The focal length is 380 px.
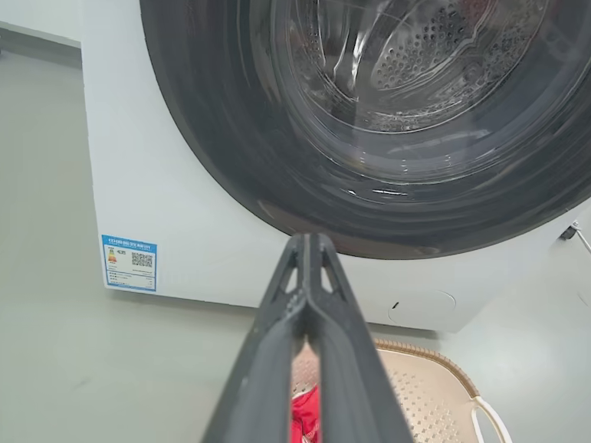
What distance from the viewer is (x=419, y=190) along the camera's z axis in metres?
0.44

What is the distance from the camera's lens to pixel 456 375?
474mm

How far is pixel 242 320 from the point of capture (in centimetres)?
63.0

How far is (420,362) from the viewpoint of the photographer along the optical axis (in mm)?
489

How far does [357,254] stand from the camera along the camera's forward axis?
479 mm

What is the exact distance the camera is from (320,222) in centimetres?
43.5

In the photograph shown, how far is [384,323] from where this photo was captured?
0.65 metres
